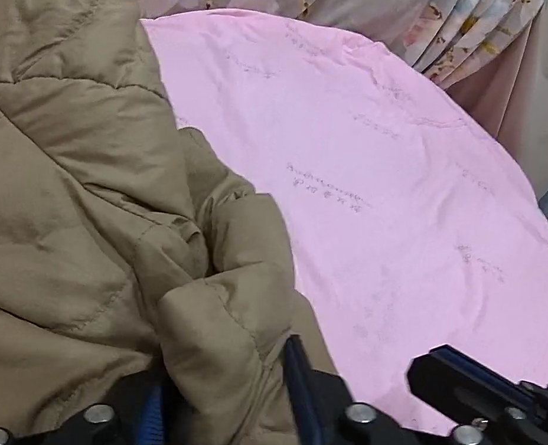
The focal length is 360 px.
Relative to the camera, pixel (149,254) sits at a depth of 11.9 cm.
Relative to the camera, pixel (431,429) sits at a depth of 23.6 cm.
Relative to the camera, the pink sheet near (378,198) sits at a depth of 41.4 cm.
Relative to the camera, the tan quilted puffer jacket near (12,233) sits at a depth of 10.8 cm.
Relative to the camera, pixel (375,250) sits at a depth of 35.0 cm.
